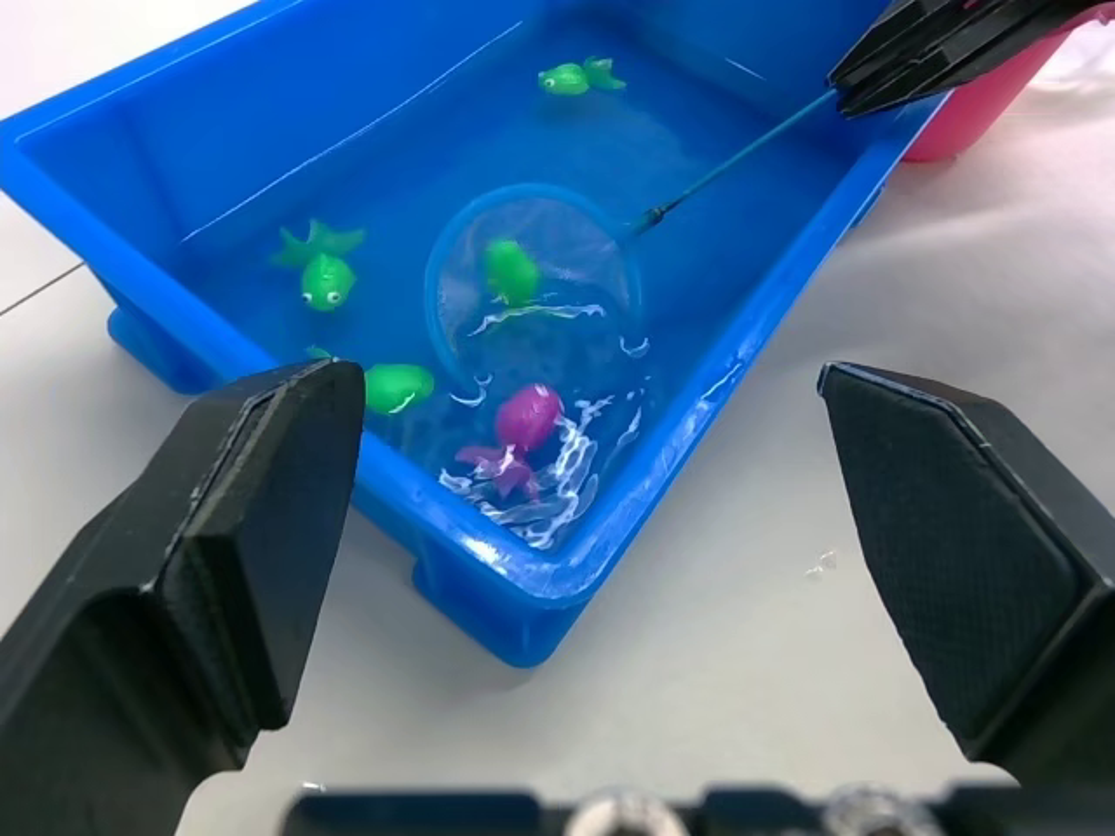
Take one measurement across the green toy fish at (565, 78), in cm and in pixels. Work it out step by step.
Physical size ≈ 3.6 cm
Edges: (538, 82), (613, 72)
Size in pixels = √((613 − 538)² + (82 − 72)²) = 76 px
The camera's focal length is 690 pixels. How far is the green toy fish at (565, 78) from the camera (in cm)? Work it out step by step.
Distance = focal length × physical size / size in pixels = 690 × 3.6 / 76 = 32.7 cm
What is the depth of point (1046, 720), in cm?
6.2
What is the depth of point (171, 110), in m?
0.205
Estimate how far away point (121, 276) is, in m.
0.164
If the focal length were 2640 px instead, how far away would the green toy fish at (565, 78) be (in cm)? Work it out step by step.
Distance = focal length × physical size / size in pixels = 2640 × 3.6 / 76 = 125.1 cm
